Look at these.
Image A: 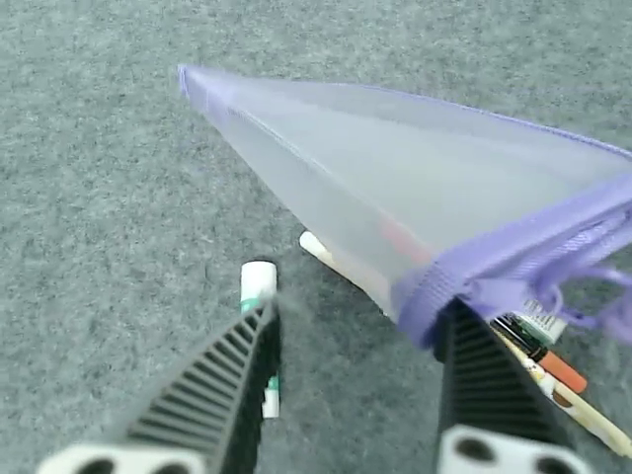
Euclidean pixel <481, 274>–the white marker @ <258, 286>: 6.1 in
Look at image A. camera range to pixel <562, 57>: 13.5 in
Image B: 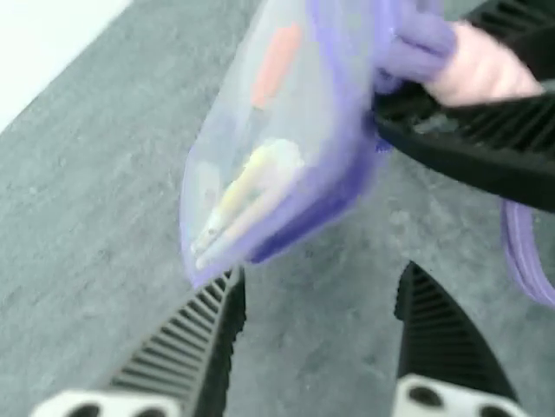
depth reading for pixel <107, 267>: 12.5 in
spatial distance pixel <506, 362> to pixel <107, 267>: 11.3 in
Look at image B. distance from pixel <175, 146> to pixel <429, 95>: 11.3 in
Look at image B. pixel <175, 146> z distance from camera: 13.8 in
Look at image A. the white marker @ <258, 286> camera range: 9.6 in
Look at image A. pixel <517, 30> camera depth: 13.9 in
